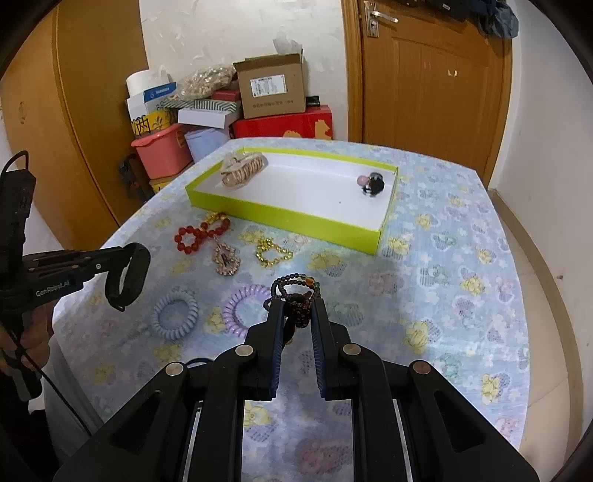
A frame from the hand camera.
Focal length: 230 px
Q1. The yellow-green tray at (282, 217) is how far from the camera? A rough figure will do. Answer in a sentence.
A1. The yellow-green tray at (282, 217) sits about 0.25 m away.

Q2. What's the z-distance of the rhinestone hair clip at (226, 260) from the camera? A rough figure will do. Tell me briefly.
A2. 0.23 m, roughly.

Q3. Compute the depth of the surface at (451, 306) in camera coordinates. A rough figure will do. Tell me briefly.
A3. Roughly 0.17 m from the viewpoint.

Q4. Quick one: the surface at (254, 406) nearer the lens than the surface at (194, 372)? Answer yes or no.
A4. no

Q5. depth of the surface at (427, 286)
A rough figure will do. Answer in a sentence.
A5. The surface at (427, 286) sits about 0.19 m away.

